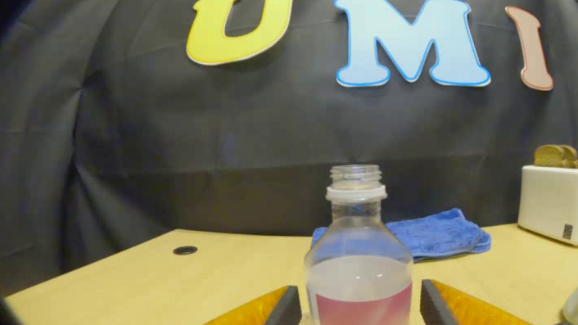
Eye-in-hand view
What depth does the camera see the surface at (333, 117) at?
22.0 inches.
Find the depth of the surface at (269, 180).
23.8 inches.
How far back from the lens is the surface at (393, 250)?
4.7 inches.
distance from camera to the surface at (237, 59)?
24.8 inches.
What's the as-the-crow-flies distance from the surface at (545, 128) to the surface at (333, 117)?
21.6 inches.
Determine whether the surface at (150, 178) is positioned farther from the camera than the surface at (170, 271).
Yes.
